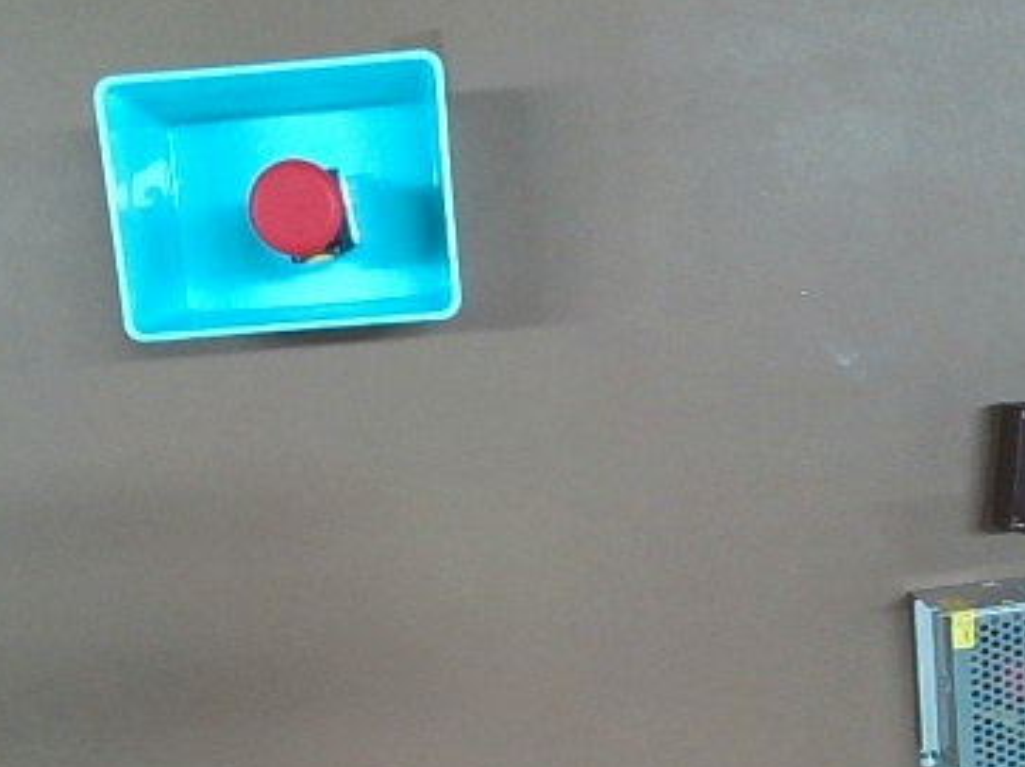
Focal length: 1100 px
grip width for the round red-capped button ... 39 millimeters.
